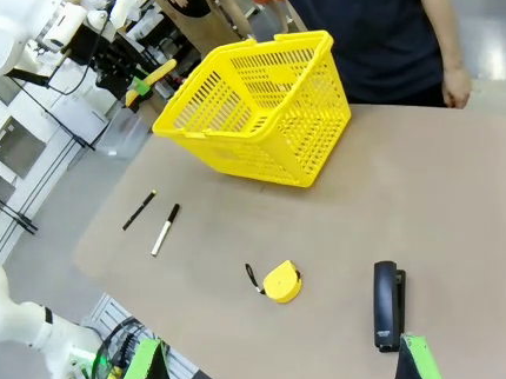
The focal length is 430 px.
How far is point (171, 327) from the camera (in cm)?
77.5
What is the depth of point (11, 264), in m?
3.820
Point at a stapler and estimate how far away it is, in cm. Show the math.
Position in the image: (386, 303)
Opposite edges: (389, 261), (389, 351)
Span in the image = 351 - 261 = 90 px
True span: about 11.8 cm
Depth = focal length * true span / span in the image = 430 * 11.8 / 90 = 56.4 cm
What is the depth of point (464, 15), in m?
2.304
